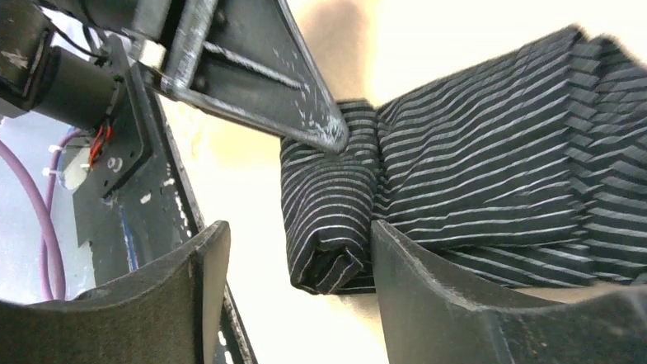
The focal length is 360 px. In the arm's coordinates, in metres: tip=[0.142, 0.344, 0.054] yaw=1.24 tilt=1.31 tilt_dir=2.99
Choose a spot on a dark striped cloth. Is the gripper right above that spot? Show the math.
Dark striped cloth: pixel (494, 162)
Where the gripper would land: (312, 231)
Offset right in the picture ≈ 0.074 m
Offset up in the picture ≈ 0.024 m
Picture right, in the arm's axes = (cos(yaw), sin(yaw)) = (cos(1.24), sin(1.24)) = (0.325, 0.946)
Picture up, in the arm's axes = (-sin(yaw), cos(yaw)) = (-0.946, 0.325)
Move = offset right * picture right + offset up * picture up = 0.074 * (0.325, 0.946) + 0.024 * (-0.946, 0.325) = (0.001, 0.078) m
Goal = tip + move = (0.142, 0.344) + (0.001, 0.078) = (0.143, 0.422) m
Length of the move = sqrt(0.001^2 + 0.078^2) = 0.078 m
Lined up (within 0.02 m)? 0.078 >= 0.02, so no
